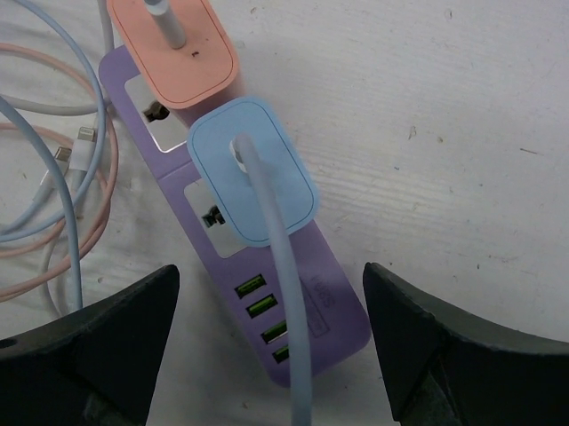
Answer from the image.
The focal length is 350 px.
- How far into the scene is the peach plug at [178, 49], counting from the camera?
(A) 10 centimeters (B) 19 centimeters
- A
- How far into the scene is the blue plug at [277, 169], counting from the camera?
(A) 7 centimeters (B) 10 centimeters (C) 5 centimeters (D) 3 centimeters
- B
- How far into the scene is the purple power strip at [332, 306], counting from the camera?
(A) 47 centimeters (B) 14 centimeters (C) 26 centimeters
- B
- How far into the scene is the scuffed white counter at [461, 133], counting from the camera?
(A) 12 centimeters (B) 18 centimeters
- B
- How far into the scene is the spot at [310, 268], counting from the camera?
(A) 7 centimeters (B) 14 centimeters (C) 10 centimeters
- B
